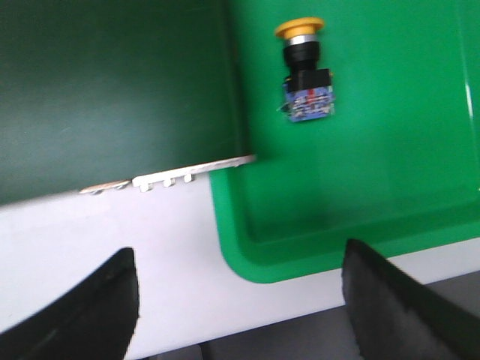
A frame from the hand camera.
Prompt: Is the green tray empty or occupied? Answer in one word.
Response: Occupied

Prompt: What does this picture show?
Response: A green tray on a white surface holds a small part with an orange-yellow top and a dark body, with a dark panel-like object to the left and two dark gripper fingers at the bottom edge.

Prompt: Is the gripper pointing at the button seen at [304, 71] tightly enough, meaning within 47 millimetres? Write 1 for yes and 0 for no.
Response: 0

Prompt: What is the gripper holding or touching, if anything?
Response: The gripper isn't holding anything.

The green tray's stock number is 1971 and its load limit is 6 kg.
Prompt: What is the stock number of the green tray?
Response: The green tray's stock number is 1971.

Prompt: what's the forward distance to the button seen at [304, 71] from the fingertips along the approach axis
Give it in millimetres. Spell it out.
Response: one hundred ninety-eight millimetres

